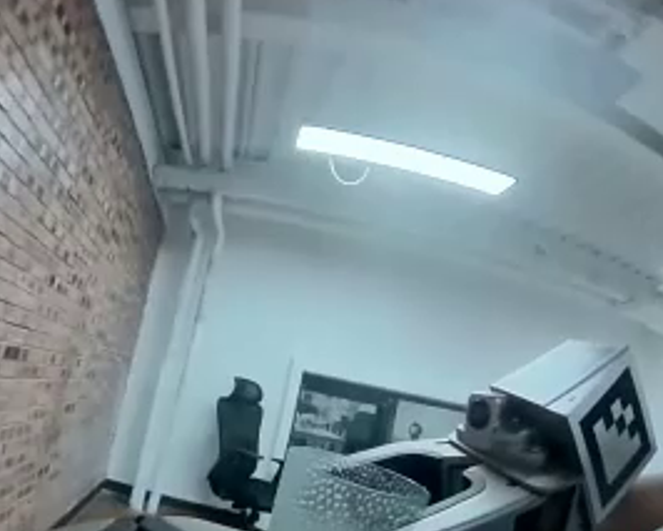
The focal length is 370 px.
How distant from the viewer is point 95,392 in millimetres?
1806

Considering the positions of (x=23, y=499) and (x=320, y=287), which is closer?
(x=23, y=499)

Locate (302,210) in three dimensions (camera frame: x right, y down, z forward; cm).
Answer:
(-18.4, -37.3, 267.2)

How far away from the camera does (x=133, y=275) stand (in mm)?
2280

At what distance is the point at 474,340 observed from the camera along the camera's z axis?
11.985 ft

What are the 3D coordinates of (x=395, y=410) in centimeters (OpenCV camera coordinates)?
(60.3, 121.2, 334.1)

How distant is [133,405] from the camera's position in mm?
2488

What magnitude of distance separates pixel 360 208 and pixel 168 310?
163.8 centimetres

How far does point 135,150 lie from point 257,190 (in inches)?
34.69

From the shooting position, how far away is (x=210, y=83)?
1.803 metres

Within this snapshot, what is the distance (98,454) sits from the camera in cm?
202.0

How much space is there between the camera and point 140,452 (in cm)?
228.6

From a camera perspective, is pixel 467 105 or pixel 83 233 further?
pixel 467 105

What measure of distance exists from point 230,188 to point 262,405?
5.410 ft

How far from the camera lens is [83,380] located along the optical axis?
61.77 inches

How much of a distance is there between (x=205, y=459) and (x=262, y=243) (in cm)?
180.7

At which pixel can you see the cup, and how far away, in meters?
(362, 497), 0.154 meters

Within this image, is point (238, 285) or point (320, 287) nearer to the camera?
point (238, 285)
